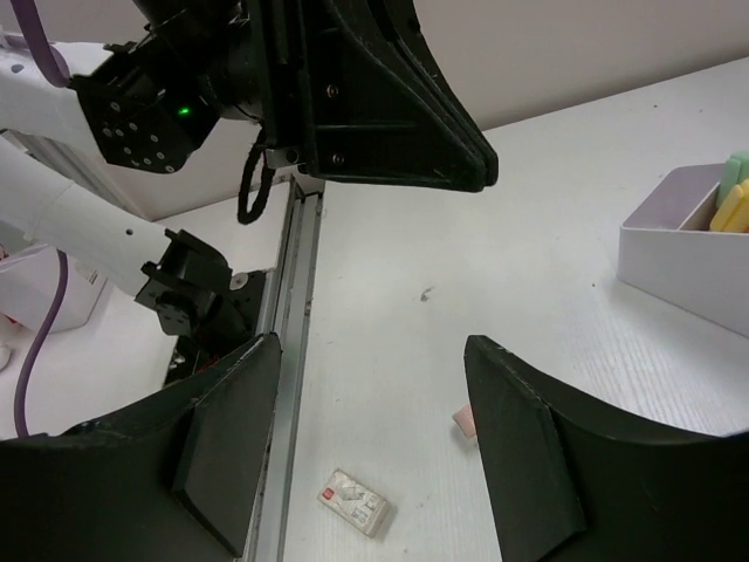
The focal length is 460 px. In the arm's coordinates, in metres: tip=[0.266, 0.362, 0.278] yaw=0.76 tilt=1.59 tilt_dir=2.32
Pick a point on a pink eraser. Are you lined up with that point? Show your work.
Pink eraser: pixel (461, 416)
Going straight down, the gripper lands at: (478, 543)
Gap right in the picture ≈ 0.000 m
Gap up in the picture ≈ 0.096 m
Picture right, in the arm's axes = (cos(yaw), sin(yaw)) = (cos(0.76), sin(0.76)) = (0.725, 0.689)
Picture up, in the arm's axes = (-sin(yaw), cos(yaw)) = (-0.689, 0.725)
Move = gap right × picture right + gap up × picture up = 0.000 × (0.725, 0.689) + 0.096 × (-0.689, 0.725) = (-0.066, 0.070) m
Target = tip + move = (0.266, 0.362) + (-0.066, 0.070) = (0.200, 0.432) m
Length of the move = √((-0.066)² + 0.070²) = 0.096 m
Lined up (within 0.02 m)? 0.096 ≥ 0.02, so no
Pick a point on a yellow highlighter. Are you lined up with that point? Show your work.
Yellow highlighter: pixel (732, 217)
Going straight down, the gripper lands at: (478, 543)
Gap right in the picture ≈ 0.227 m
Gap up in the picture ≈ 0.178 m
Picture right, in the arm's axes = (cos(yaw), sin(yaw)) = (cos(0.76), sin(0.76)) = (0.725, 0.689)
Picture up, in the arm's axes = (-sin(yaw), cos(yaw)) = (-0.689, 0.725)
Move = gap right × picture right + gap up × picture up = 0.227 × (0.725, 0.689) + 0.178 × (-0.689, 0.725) = (0.042, 0.285) m
Target = tip + move = (0.266, 0.362) + (0.042, 0.285) = (0.308, 0.647) m
Length of the move = √(0.042² + 0.285²) = 0.288 m
Lined up (within 0.02 m)? 0.288 ≥ 0.02, so no
